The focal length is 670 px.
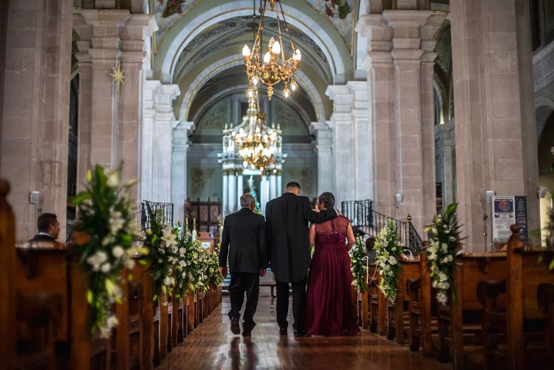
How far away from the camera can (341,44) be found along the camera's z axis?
78.2 ft

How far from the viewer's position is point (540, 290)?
4.68 metres

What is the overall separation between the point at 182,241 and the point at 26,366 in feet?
14.6

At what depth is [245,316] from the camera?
318 inches

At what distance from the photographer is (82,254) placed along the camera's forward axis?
380cm

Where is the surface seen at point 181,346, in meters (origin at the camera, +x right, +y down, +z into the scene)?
(-1.07, 1.81, 7.50)

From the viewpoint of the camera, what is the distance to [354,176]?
2417 centimetres

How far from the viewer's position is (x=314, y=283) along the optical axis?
8.34 meters

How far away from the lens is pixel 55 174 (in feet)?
34.4

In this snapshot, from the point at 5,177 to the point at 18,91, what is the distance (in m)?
1.33

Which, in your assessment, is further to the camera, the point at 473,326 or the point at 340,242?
the point at 340,242

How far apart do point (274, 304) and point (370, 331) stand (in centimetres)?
655

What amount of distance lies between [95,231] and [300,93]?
33.1 m

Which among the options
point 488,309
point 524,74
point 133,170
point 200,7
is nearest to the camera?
point 488,309

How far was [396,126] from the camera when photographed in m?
16.7

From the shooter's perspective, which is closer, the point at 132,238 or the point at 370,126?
the point at 132,238

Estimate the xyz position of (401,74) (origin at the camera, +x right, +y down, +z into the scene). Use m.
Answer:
(3.08, -2.74, 16.53)

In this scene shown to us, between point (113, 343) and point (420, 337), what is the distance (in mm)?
3201

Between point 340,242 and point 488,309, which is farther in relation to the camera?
point 340,242

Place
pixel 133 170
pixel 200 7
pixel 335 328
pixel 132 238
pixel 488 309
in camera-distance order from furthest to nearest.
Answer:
pixel 200 7
pixel 133 170
pixel 335 328
pixel 488 309
pixel 132 238

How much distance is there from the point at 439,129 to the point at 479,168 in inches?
695

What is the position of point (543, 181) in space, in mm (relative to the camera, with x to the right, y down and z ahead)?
(7672, -97, 19156)

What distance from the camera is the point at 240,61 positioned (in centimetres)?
3114
